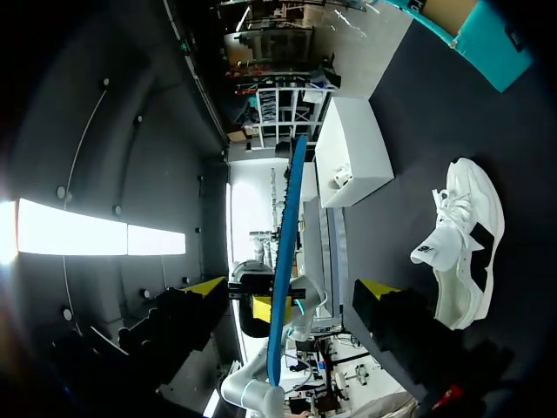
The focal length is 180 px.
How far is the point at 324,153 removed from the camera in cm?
77.4

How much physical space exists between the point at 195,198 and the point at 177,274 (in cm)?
208.3

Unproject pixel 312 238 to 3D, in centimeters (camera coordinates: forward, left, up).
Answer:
(188.2, -22.1, -24.7)

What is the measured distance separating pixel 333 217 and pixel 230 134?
4.367 meters

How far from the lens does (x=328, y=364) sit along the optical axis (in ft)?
4.470

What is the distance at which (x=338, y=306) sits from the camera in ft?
3.886

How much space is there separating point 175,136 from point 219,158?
1.890 m

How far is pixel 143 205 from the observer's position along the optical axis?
7.451 ft

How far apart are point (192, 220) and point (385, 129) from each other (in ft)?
15.427

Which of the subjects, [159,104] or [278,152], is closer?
[159,104]

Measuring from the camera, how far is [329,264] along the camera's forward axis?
128.3 cm

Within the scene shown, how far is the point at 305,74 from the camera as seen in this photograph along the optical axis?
252.3cm

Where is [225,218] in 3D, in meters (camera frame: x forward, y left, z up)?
(4.740, 1.783, -0.101)

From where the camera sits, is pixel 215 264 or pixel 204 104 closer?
pixel 204 104

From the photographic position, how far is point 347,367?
8.420 ft

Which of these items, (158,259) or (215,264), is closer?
(158,259)

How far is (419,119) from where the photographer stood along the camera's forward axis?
31.4cm
